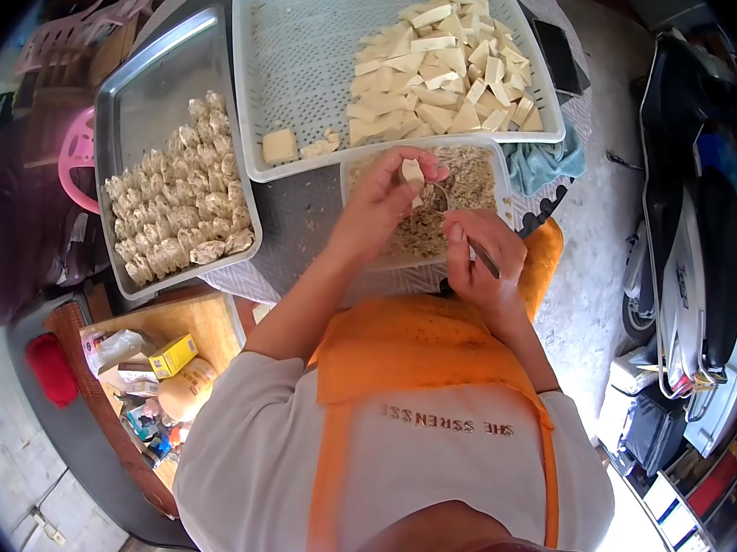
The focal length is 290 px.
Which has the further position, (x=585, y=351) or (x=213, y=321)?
(x=585, y=351)

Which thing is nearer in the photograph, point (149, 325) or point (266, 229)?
point (266, 229)

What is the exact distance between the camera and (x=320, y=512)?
0.124 m

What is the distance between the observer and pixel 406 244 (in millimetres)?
365

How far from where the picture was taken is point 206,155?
13.67 inches

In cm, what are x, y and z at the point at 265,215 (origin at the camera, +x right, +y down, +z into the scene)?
(-15.2, -9.0, 40.0)

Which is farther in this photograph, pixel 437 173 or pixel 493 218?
pixel 437 173

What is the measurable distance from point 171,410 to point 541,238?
852 millimetres

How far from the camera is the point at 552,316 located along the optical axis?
111.1cm

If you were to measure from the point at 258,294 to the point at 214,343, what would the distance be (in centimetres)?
28.8

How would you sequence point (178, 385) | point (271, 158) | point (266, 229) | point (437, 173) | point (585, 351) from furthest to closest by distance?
point (585, 351)
point (178, 385)
point (266, 229)
point (271, 158)
point (437, 173)

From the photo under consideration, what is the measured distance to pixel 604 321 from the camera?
108.8 cm

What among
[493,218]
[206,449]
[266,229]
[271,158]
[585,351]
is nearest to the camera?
[206,449]

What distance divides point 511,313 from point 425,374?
0.135 metres

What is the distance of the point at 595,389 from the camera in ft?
3.842

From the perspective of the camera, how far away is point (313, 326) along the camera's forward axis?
308 mm

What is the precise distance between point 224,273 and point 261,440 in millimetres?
327

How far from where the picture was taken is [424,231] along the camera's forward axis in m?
0.362

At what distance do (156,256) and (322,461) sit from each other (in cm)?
42.6

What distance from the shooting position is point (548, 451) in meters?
0.174

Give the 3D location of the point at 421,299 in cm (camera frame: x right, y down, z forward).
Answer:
(7.3, 3.2, 39.3)

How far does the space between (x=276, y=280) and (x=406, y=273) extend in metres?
0.198

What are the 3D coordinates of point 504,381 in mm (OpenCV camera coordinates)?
(107, 82, 197)
